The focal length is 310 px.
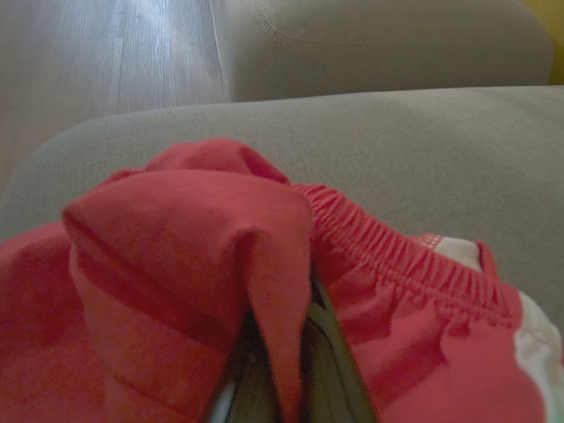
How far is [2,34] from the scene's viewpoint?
1.068 m

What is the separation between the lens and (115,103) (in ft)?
2.938

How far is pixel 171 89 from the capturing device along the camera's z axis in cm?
96.4

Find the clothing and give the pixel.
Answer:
[169, 237]

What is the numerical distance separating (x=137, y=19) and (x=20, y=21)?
16.07 inches

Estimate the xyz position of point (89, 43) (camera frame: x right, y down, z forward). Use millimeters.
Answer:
(-670, -586, 1083)

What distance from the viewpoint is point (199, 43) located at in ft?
3.822

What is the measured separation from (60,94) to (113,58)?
0.230 metres

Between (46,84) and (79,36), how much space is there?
1.026 ft

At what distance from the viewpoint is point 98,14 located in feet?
4.023

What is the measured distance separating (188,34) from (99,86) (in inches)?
17.20

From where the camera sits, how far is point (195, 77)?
3.359ft

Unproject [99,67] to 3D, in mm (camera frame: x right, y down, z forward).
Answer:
(-583, -459, 999)

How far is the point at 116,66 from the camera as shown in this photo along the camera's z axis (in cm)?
101.0

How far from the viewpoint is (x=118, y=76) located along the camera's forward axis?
3.215 ft

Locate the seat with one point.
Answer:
[452, 143]
